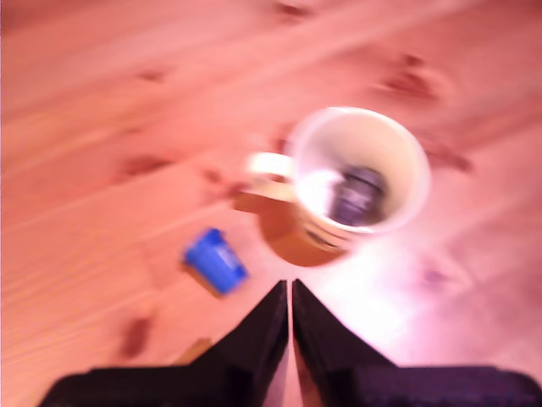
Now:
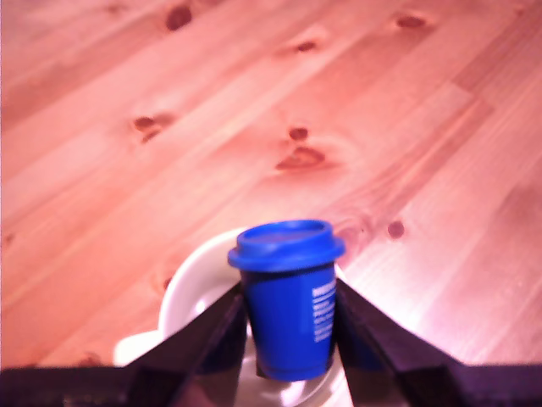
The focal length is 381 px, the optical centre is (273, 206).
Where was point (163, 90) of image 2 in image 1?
out of view
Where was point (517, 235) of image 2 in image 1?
out of view
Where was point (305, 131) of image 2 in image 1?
[419, 61]
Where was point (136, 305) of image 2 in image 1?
[249, 150]
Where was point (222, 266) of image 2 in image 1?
[336, 134]
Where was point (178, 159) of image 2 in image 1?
[306, 50]
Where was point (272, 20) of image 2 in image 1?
out of view
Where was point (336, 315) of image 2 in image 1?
on the gripper
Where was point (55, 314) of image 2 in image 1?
[190, 135]
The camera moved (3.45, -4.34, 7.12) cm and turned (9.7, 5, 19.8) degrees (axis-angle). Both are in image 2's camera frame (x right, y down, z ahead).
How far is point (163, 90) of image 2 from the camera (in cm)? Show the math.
In image 1: out of view, so can't triangulate
Depth ≈ 34.7 cm
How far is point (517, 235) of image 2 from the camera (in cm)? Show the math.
In image 1: out of view, so can't triangulate
Depth ≈ 26.1 cm
